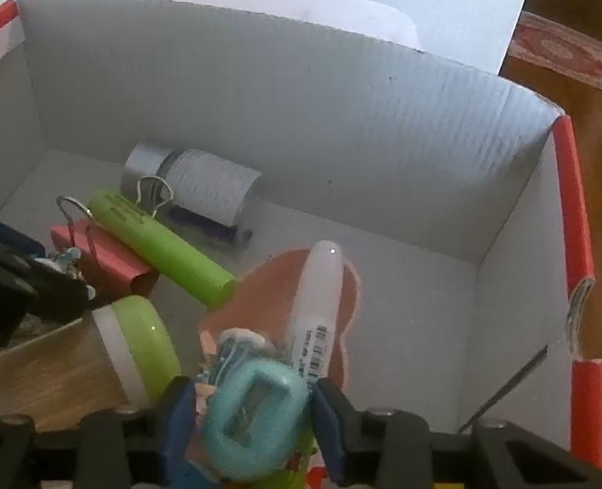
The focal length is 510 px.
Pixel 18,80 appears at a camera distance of 9 inches.
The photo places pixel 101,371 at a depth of 7 inches.
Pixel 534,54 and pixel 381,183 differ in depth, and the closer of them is pixel 381,183.
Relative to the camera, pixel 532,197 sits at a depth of 8 inches.
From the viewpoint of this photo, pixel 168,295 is 9 inches away.
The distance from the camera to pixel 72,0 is 8 inches.
